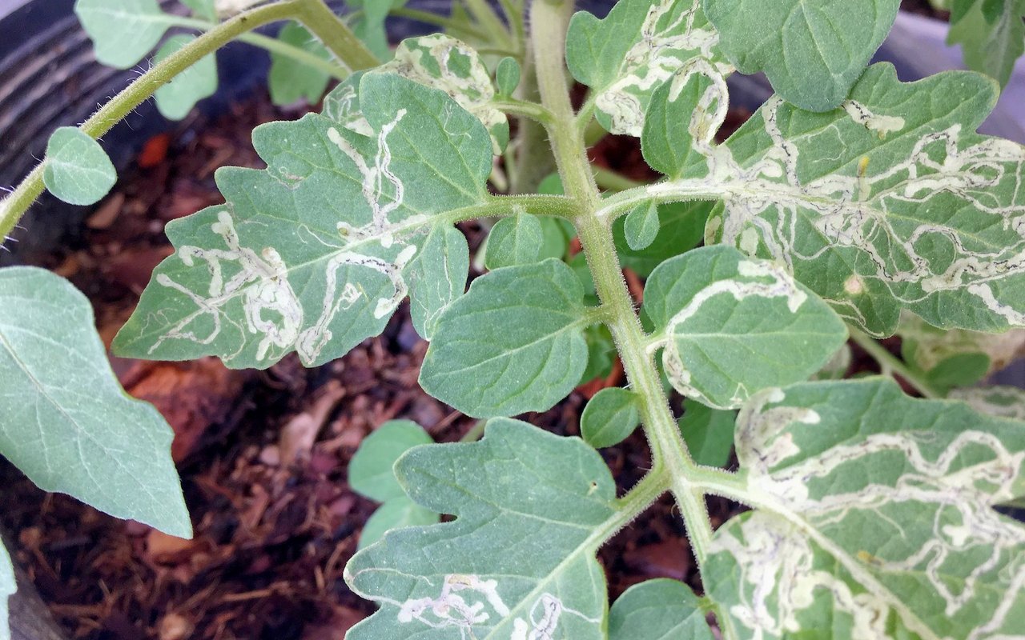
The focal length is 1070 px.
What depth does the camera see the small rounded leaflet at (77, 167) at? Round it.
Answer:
Its depth is about 7 inches.
